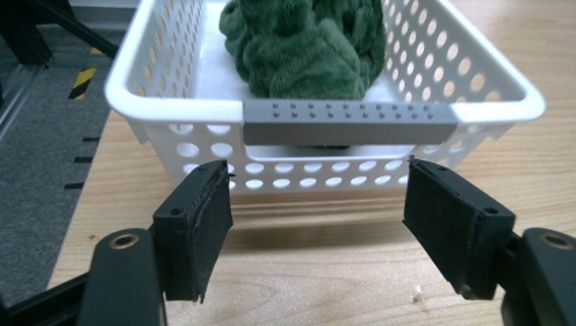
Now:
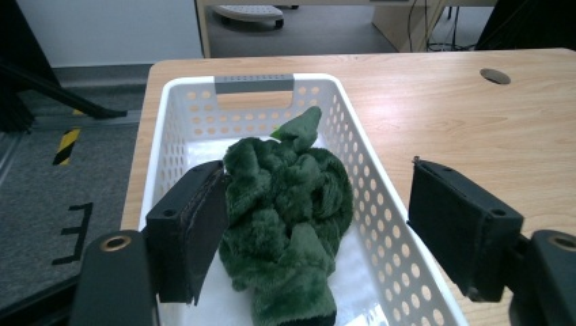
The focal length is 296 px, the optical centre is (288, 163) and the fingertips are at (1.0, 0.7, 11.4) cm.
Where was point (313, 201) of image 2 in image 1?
[344, 27]
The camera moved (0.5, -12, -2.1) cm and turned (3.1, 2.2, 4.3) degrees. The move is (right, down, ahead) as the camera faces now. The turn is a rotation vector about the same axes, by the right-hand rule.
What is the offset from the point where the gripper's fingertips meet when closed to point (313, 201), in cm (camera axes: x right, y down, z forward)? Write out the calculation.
Match in image 1: (344, 27)
Lens distortion: small
With the camera's turn undone = (344, 27) rotated by (-3.1, -2.2, -4.3) degrees = (322, 43)
Shift in y = 43 − 201 = -158 px
Pixels from centre = 43 − 163 = -120 px
Depth = (focal length × move down − pixels from centre × move ahead) / shift = (296 × (-12) − (-120) × (-2.1)) / (-158) = (-3552 − 252) / (-158) = -3804 / (-158) = 24.1 cm
Right of the camera = (x − centre x) × depth / focal length = (313 − 288) × 24.1 / 296 = 2.0 cm
Down from the camera = (y − centre y) × depth / focal length = (201 − 163) × 24.1 / 296 = 3.1 cm
Offset = (right, down, depth) − fingertips = (2.0, 3.1, 24.1) − (1.0, 0.7, 11.4) = (1.0, 2.4, 12.7) cm
Would closing now pinch that exact spot? no
